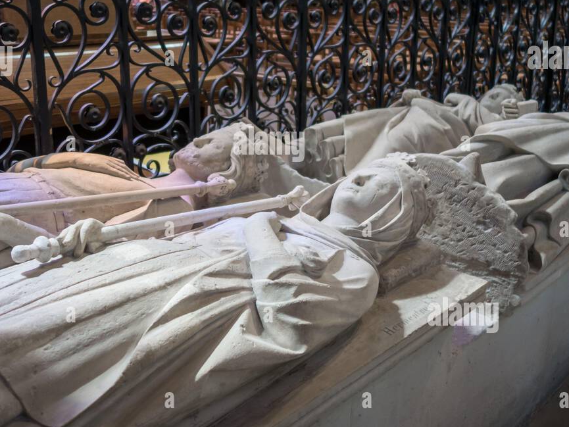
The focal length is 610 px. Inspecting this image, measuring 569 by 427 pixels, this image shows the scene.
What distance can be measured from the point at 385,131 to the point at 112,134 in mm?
1487

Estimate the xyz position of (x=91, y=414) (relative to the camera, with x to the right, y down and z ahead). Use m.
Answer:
(-0.43, 0.45, 1.40)

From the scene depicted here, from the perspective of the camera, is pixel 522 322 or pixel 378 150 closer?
pixel 522 322

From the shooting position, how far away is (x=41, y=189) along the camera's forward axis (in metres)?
2.22

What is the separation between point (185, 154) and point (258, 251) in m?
0.93

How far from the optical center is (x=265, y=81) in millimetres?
3904

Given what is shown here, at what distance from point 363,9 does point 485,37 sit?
185cm

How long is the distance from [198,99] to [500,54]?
11.0 feet

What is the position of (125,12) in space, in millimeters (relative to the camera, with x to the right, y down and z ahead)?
(-818, -1030, 3076)

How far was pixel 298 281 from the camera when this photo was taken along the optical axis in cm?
171

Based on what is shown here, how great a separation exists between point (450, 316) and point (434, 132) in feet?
5.11

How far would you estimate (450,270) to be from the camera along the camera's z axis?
2434 millimetres

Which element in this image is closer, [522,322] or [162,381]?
[162,381]

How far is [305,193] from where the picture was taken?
8.51 ft

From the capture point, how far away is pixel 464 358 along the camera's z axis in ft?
7.69

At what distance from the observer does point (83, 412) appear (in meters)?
1.38

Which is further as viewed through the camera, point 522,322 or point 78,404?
point 522,322

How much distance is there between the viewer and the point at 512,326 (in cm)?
261

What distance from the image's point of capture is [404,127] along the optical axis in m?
3.45

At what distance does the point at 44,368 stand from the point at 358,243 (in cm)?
109

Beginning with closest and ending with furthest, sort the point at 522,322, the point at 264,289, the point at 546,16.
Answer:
the point at 264,289 → the point at 522,322 → the point at 546,16

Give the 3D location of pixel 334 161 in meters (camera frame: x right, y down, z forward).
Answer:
(0.26, -0.28, 3.23)

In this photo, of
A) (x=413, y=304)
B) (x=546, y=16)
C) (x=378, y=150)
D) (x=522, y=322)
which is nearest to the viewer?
(x=413, y=304)
